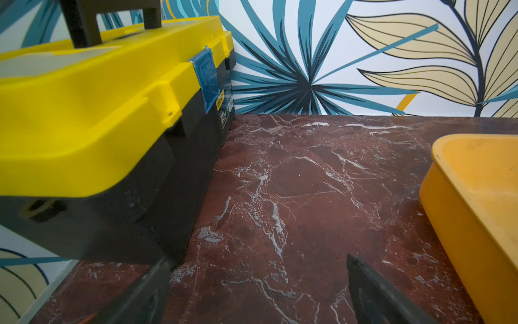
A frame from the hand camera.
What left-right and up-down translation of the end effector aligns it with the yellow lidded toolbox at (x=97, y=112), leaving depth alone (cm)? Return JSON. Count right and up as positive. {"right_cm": -9, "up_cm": 7}
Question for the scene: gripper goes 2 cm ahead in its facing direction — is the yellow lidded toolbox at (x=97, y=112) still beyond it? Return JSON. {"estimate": true}
